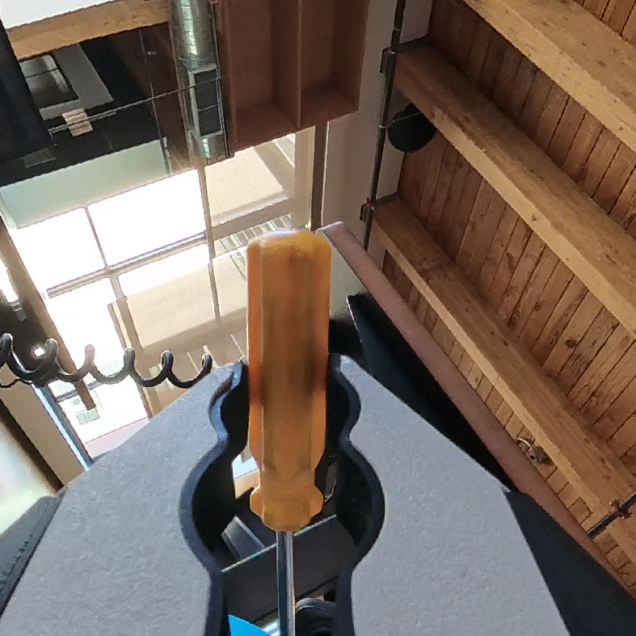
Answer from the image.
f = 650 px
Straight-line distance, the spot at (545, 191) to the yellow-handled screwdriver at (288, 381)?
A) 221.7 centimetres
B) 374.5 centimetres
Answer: B) 374.5 centimetres
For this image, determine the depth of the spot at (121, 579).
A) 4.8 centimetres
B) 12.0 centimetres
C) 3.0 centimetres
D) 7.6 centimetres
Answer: D) 7.6 centimetres
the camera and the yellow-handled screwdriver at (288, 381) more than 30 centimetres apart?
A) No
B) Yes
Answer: A) No
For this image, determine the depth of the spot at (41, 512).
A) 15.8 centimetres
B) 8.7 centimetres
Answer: B) 8.7 centimetres
